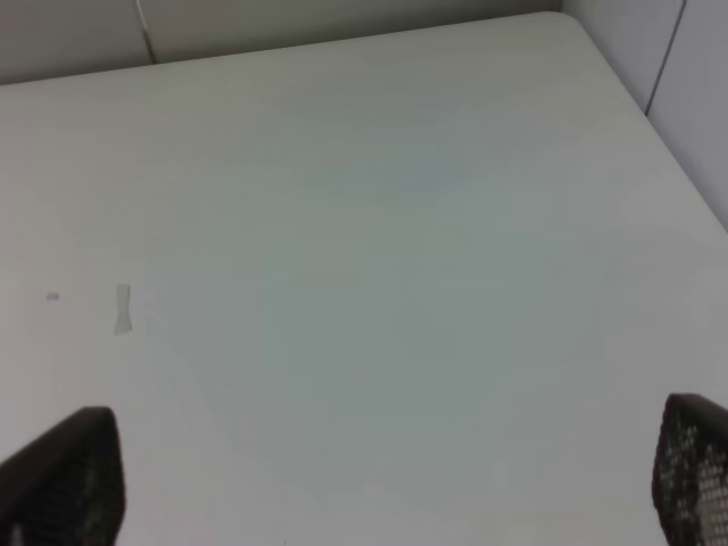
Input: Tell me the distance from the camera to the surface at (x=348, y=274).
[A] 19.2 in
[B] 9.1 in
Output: [A] 19.2 in
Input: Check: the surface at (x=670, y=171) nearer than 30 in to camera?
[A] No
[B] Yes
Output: [B] Yes
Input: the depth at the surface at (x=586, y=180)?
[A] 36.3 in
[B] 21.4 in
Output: [B] 21.4 in
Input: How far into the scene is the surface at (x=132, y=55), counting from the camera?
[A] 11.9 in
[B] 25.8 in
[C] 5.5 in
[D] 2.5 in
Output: [B] 25.8 in
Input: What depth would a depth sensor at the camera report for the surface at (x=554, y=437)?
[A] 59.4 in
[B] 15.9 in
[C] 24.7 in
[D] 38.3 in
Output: [B] 15.9 in
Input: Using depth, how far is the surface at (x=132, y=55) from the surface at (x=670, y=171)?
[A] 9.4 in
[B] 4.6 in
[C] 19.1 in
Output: [C] 19.1 in
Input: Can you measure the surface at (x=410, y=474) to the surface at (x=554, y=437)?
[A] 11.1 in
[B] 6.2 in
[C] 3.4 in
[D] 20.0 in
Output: [C] 3.4 in
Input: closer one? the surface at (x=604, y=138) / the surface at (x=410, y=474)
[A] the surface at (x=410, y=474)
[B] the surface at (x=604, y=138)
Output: [A] the surface at (x=410, y=474)
